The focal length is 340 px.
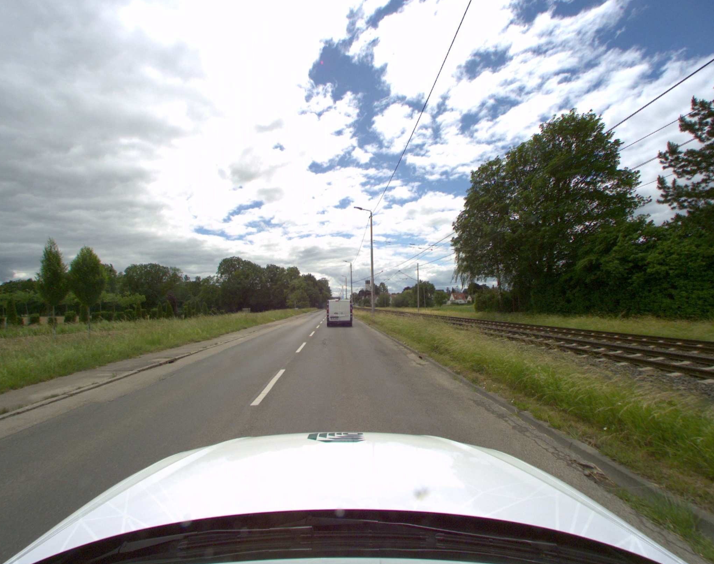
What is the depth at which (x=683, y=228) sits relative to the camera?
23.4 meters

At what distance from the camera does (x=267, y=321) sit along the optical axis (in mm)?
31928

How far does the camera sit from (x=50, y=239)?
17376 mm

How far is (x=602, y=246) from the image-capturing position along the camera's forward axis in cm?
2533

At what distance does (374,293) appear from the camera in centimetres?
2689

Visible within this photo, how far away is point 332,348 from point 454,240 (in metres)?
29.9

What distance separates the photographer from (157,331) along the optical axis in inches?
508

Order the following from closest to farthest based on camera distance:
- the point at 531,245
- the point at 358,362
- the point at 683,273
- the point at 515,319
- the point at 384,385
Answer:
the point at 384,385 < the point at 358,362 < the point at 683,273 < the point at 515,319 < the point at 531,245

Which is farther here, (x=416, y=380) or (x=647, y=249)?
(x=647, y=249)

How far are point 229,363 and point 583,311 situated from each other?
98.8 ft

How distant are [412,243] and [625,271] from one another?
13884mm

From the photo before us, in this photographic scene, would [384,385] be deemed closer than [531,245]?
Yes

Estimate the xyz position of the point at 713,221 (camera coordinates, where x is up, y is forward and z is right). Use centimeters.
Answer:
(328, 2128, 2009)

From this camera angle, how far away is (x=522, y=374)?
18.4 feet

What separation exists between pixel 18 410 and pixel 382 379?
6203 millimetres

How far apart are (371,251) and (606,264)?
16121mm

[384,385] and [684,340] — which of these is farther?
[684,340]

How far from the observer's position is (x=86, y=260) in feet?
60.7

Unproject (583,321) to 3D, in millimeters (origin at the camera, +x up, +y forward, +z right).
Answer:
(-2547, 22343, 13994)

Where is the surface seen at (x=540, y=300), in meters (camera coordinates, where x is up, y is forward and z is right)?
(-1.94, 34.82, 17.79)

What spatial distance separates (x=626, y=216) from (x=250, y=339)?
105 feet

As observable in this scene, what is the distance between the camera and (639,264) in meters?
24.7

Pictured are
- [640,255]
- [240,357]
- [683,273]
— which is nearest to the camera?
[240,357]
